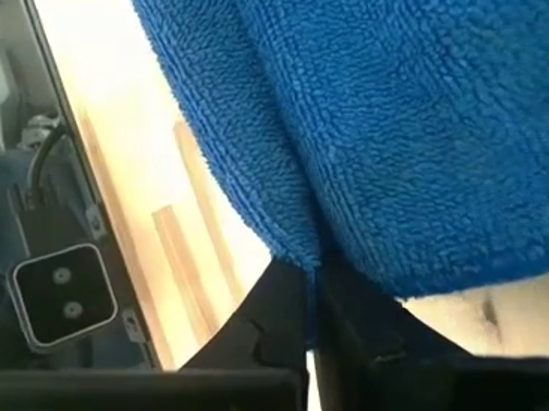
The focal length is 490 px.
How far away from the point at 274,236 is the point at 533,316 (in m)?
0.052

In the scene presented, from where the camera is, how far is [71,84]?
0.830 ft

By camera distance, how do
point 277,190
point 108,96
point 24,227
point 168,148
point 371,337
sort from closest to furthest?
point 371,337, point 277,190, point 168,148, point 108,96, point 24,227

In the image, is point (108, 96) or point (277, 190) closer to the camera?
point (277, 190)

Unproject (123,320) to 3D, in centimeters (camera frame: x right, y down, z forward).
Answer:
(-8.3, 6.3, 26.5)

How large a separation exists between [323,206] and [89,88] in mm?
176

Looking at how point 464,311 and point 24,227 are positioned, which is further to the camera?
point 24,227

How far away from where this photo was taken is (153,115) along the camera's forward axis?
0.191 m

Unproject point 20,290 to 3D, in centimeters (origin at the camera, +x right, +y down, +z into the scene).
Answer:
(-12.8, 4.3, 24.0)

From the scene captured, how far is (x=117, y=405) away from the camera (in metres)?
0.036

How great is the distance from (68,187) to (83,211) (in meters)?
0.017

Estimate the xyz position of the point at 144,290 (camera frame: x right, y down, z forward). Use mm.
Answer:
(-69, 45, 255)

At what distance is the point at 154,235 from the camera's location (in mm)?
223

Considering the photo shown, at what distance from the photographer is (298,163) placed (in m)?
0.107

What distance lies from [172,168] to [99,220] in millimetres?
104

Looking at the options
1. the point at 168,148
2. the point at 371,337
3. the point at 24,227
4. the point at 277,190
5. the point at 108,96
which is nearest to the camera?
the point at 371,337

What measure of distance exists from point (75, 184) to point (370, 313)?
24.7 cm

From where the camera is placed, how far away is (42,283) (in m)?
0.246

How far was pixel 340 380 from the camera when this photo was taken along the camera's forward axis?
75mm

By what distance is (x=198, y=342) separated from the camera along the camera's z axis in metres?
0.221

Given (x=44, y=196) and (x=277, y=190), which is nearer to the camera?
(x=277, y=190)

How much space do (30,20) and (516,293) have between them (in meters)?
0.293

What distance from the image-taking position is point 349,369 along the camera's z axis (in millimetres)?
70
